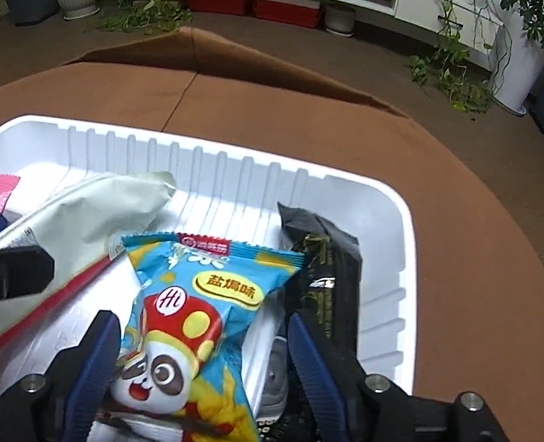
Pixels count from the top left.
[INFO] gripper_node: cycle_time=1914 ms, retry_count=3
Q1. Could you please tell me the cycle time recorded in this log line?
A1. 1914 ms

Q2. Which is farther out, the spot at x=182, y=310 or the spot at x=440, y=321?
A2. The spot at x=440, y=321, I'd say.

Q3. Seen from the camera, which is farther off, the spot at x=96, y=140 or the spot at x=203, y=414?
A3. The spot at x=96, y=140 is more distant.

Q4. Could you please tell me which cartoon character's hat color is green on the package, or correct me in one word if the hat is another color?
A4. Red

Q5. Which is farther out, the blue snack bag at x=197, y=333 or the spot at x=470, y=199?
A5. It's the spot at x=470, y=199.

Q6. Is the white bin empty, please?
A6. No, there are several packaged items in it.

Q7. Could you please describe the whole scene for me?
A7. A white plastic bin holding several packaged items sits on a brown surface, with parts of a dark gripper reaching in at the bottom of the view. A colorful package with a cartoon character is between the gripper's fingers, beside a black package and a pale one. Potted plants and some trailing greenery can be seen in the background.

